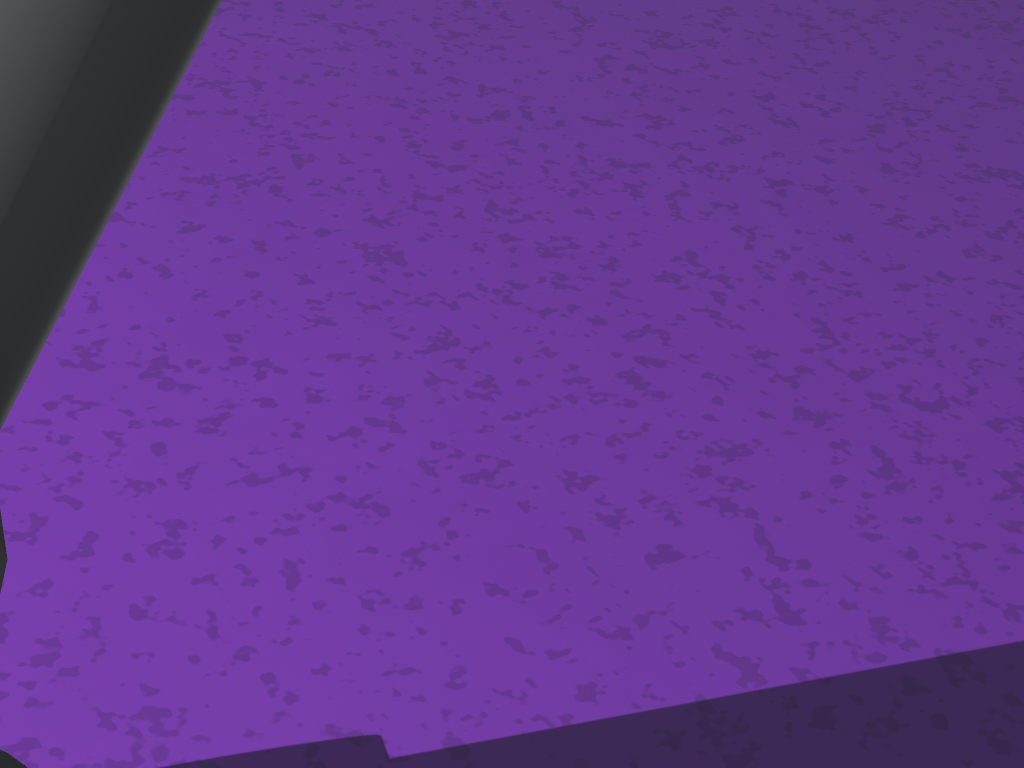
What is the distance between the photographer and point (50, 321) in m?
0.411

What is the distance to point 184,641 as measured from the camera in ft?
2.016

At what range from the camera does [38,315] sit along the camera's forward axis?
0.403 metres

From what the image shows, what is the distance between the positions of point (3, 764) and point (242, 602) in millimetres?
133

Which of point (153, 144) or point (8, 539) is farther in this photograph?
point (153, 144)

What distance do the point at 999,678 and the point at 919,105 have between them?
0.479 meters

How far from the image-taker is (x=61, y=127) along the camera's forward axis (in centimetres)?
37.6

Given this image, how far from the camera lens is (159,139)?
923 millimetres

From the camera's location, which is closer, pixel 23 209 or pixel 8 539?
pixel 23 209

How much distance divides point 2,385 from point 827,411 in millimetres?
427

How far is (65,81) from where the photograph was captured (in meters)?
0.371

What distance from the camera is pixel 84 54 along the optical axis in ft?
1.210

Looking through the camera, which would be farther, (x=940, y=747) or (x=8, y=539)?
(x=8, y=539)

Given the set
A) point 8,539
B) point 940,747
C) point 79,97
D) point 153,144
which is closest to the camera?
point 79,97

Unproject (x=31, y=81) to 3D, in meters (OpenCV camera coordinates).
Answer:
(-0.092, -0.058, 0.370)

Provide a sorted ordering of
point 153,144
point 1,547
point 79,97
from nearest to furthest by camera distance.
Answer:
point 79,97
point 1,547
point 153,144

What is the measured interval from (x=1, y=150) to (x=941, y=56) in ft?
2.689

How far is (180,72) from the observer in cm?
39.2

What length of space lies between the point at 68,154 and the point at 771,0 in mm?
837

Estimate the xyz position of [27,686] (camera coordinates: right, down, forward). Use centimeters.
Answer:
(-14.8, 9.2, 59.0)

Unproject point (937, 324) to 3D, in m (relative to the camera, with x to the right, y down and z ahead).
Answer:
(0.184, -0.026, 0.836)

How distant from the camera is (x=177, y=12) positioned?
374 mm

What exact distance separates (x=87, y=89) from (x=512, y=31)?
72.5 cm
